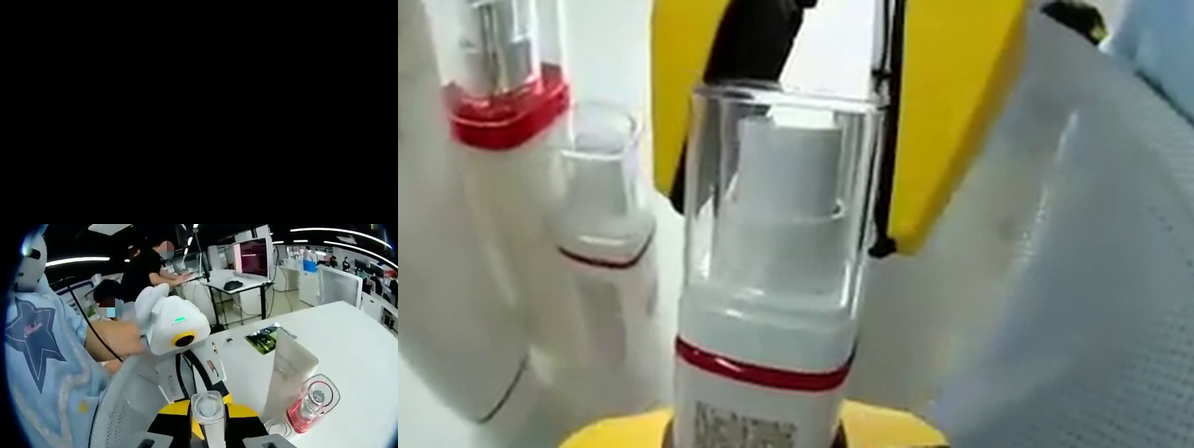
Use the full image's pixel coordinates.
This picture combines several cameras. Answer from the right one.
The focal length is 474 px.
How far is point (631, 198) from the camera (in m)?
0.135
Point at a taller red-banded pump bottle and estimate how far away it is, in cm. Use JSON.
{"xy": [501, 103], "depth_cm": 11.8}
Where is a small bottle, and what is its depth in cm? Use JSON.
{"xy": [603, 259], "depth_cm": 14.1}
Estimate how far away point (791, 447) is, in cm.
7.2
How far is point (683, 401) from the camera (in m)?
0.075
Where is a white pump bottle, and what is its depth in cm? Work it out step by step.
Pixel: (751, 408)
Edges: (676, 332), (854, 353)
Apparent size = sqrt((854 - 676)^2 + (353 - 332)^2) = 179 px
Real size ≈ 2.8 cm
Depth = focal length * real size / apparent size = 474 * 2.8 / 179 = 7.4 cm
